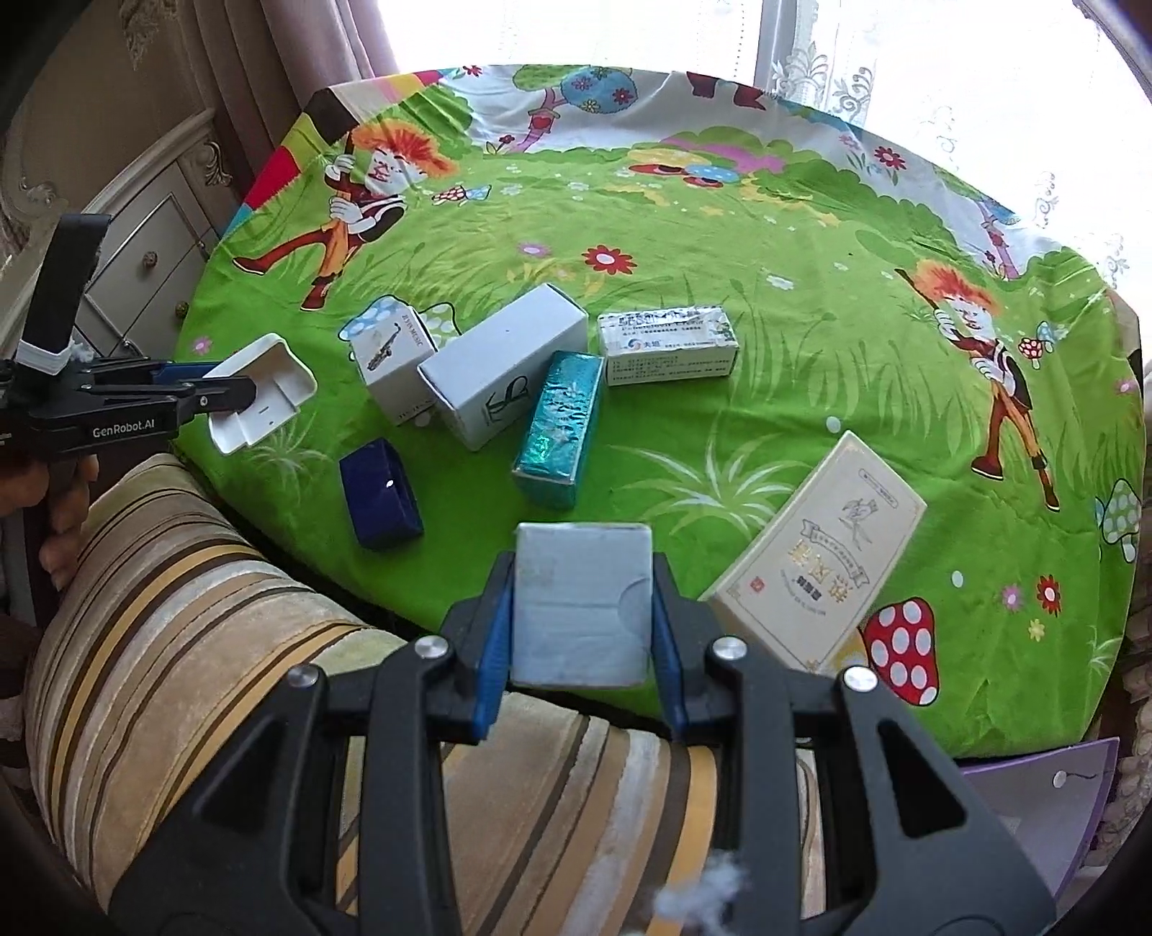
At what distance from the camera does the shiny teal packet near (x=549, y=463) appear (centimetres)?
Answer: Somewhere near 18.6 cm.
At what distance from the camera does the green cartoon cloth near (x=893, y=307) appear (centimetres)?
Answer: Somewhere near 27.6 cm.
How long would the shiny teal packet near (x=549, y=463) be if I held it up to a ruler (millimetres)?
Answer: I make the shiny teal packet near (x=549, y=463) about 75 mm.
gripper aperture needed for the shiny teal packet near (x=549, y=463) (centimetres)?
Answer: Probably around 2.7 cm.
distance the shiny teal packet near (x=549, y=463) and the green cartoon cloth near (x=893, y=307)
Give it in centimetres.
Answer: Best guess: 30.1 cm.
